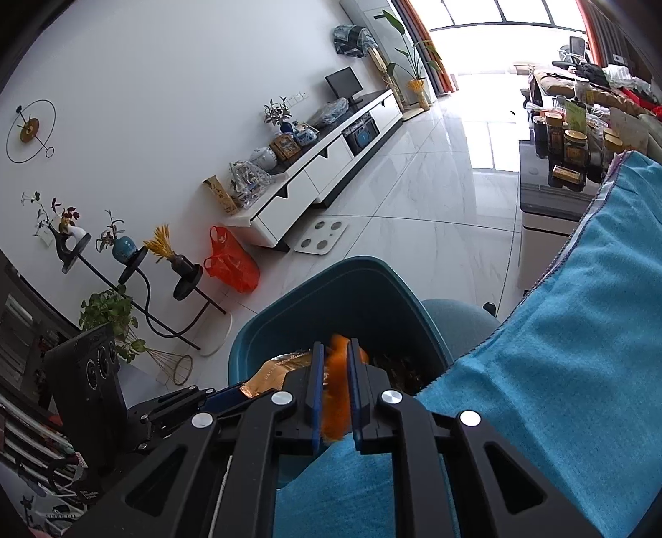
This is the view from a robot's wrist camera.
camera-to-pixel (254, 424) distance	0.06 metres.
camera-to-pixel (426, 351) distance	0.20 metres.
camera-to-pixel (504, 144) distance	1.41 metres.
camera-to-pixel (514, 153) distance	1.30 metres.
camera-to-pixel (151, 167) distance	1.21 metres.
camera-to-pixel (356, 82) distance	2.14 metres.
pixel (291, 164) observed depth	1.58 metres.
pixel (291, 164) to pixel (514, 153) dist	1.54 metres.
